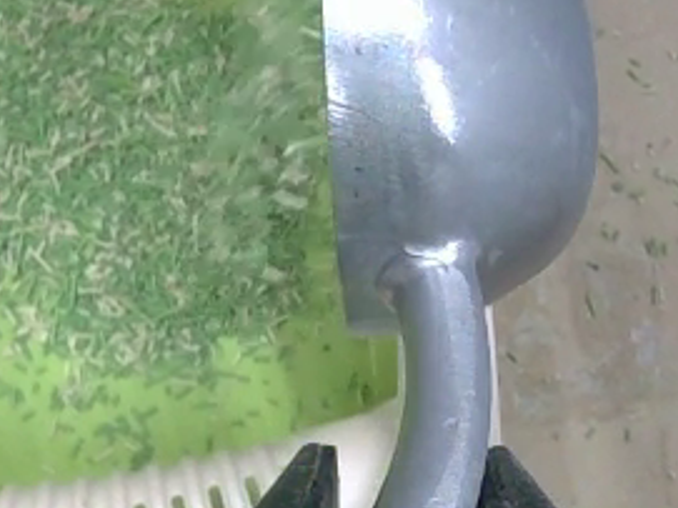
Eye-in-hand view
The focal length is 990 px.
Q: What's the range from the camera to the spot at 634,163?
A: The distance from the camera to the spot at 634,163 comes out to 0.449 meters.
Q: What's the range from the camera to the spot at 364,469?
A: From the lens, the spot at 364,469 is about 0.313 meters away.
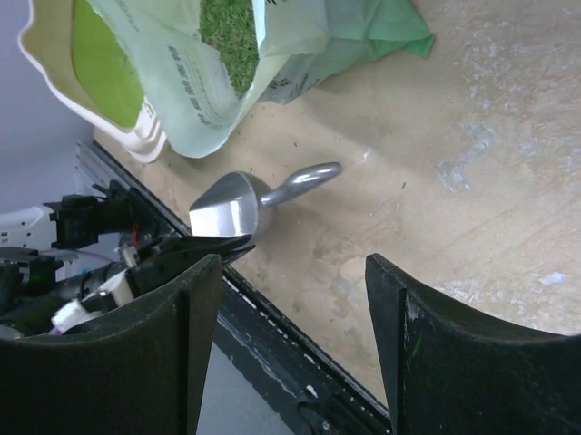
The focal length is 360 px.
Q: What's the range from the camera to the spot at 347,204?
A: The distance from the camera to the spot at 347,204 comes out to 0.379 meters.
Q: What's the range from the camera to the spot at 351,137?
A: From the lens, the spot at 351,137 is about 0.367 meters away.
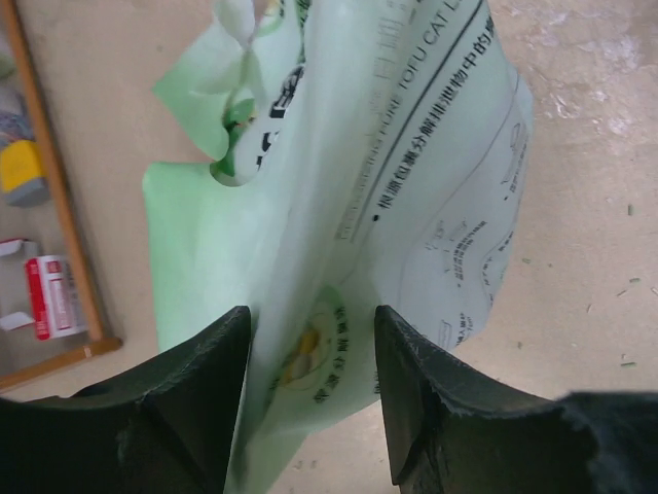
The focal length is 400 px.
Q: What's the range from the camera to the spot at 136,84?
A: The distance from the camera to the spot at 136,84 comes out to 0.346 meters.
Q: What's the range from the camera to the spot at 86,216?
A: From the lens, the spot at 86,216 is about 0.363 meters away.
